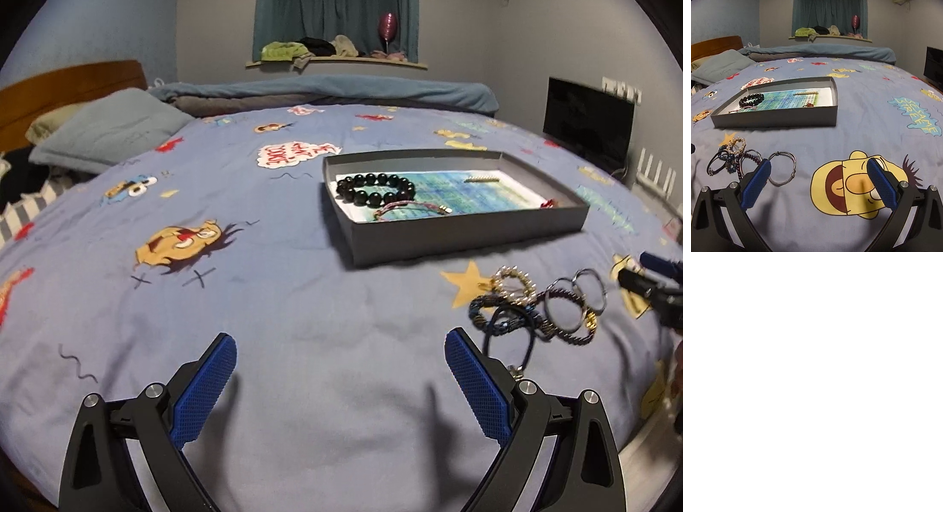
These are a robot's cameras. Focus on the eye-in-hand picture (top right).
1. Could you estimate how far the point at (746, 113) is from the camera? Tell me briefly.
It's about 185 mm away.
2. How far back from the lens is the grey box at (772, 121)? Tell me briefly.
I'd estimate 194 mm.
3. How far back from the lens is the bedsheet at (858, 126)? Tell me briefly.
Roughly 188 mm.
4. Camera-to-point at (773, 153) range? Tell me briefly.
Around 159 mm.
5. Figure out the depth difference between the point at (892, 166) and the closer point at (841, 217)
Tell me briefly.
33 mm, approximately.
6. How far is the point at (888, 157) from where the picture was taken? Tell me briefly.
It's roughly 138 mm from the lens.
